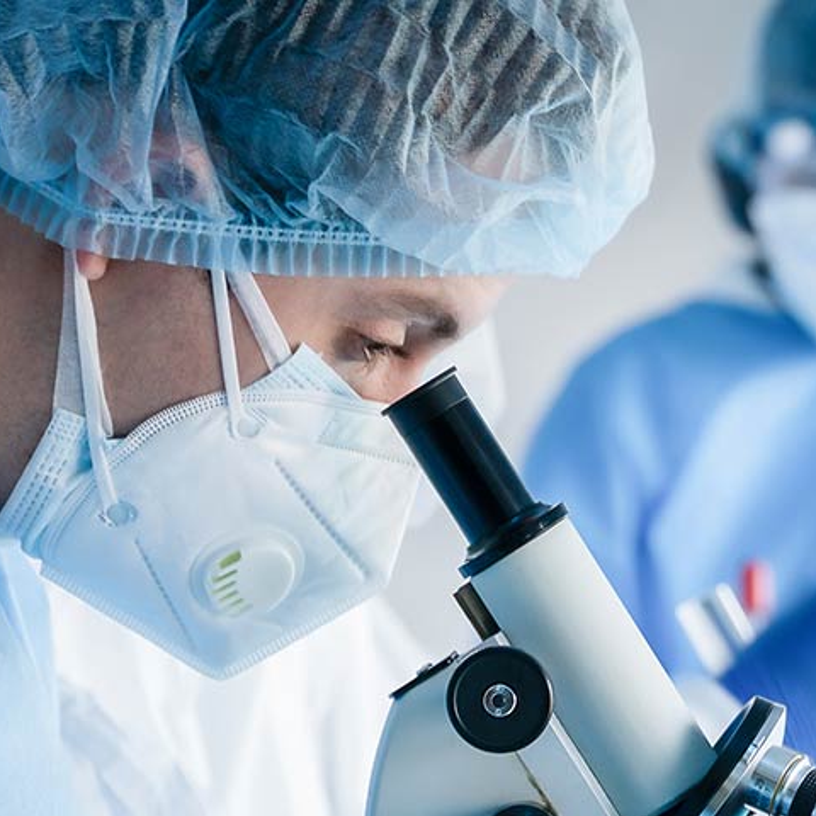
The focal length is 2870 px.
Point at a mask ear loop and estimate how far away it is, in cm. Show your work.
Pixel: (92, 388)
Edge pixels: (67, 249), (116, 524)
Size in the image = sqrt((116 - 67)**2 + (524 - 249)**2) = 279 px
True size ~ 10.5 cm
Distance = focal length * true size / size in the image = 2870 * 10.5 / 279 = 108.0 cm
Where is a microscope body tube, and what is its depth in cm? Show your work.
Pixel: (597, 672)
Edge pixels: (521, 548), (675, 799)
Size in the image = sqrt((675 - 521)**2 + (799 - 548)**2) = 294 px
True size ~ 10.3 cm
Distance = focal length * true size / size in the image = 2870 * 10.3 / 294 = 100.5 cm
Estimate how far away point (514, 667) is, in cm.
99.6
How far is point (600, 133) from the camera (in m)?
1.085
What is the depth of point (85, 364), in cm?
107.6
